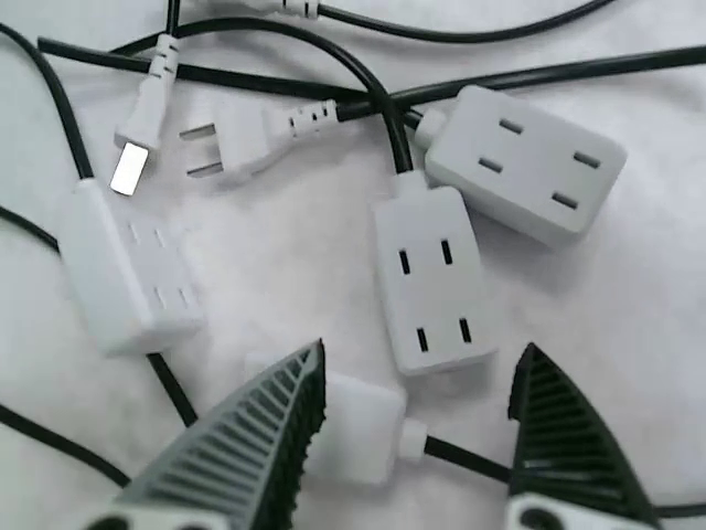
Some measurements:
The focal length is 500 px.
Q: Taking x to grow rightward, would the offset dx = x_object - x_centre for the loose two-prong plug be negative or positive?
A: Negative.
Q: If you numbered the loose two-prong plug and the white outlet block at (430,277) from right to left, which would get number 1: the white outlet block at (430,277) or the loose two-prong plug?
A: The white outlet block.
